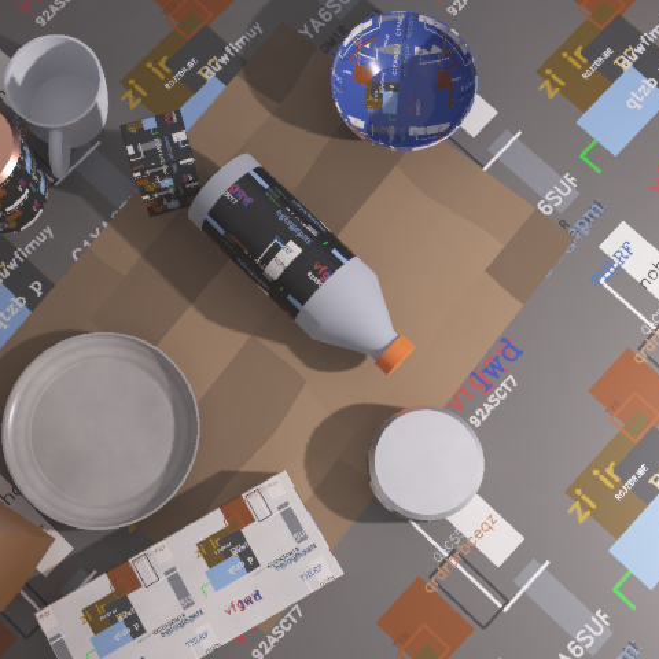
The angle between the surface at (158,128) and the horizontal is 0 deg.
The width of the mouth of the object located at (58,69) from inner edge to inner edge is 7.1 centimeters.
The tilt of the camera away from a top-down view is 12 deg.
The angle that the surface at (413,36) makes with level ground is 54 deg.
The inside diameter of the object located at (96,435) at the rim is 14.7 centimeters.
